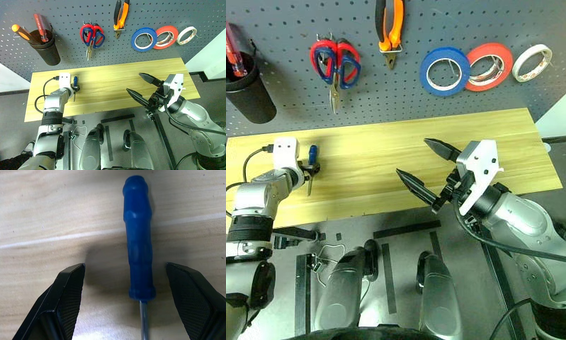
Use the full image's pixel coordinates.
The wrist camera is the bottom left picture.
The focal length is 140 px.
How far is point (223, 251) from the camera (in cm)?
10.2
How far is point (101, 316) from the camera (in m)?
0.10
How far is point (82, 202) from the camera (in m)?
0.12
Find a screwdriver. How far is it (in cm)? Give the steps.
Position in the image: (139, 241)
Edge pixels: (128, 258), (152, 257)
Size in pixels = sqrt((152 - 128)^2 + (258 - 257)^2) = 24 px
Physical size ≈ 1.7 cm
Distance from the camera = focal length * physical size / size in pixels = 140 * 1.7 / 24 = 9.9 cm
